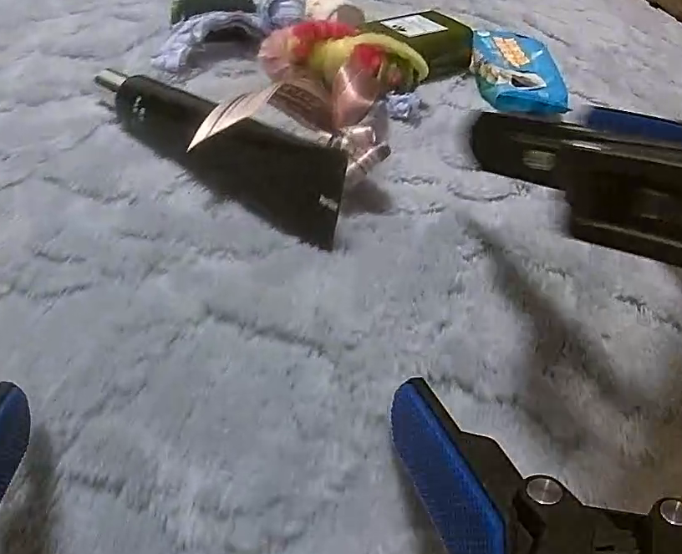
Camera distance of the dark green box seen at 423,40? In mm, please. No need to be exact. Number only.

249

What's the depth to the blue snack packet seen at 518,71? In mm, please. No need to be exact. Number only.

256

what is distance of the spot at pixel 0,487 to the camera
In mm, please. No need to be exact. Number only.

79

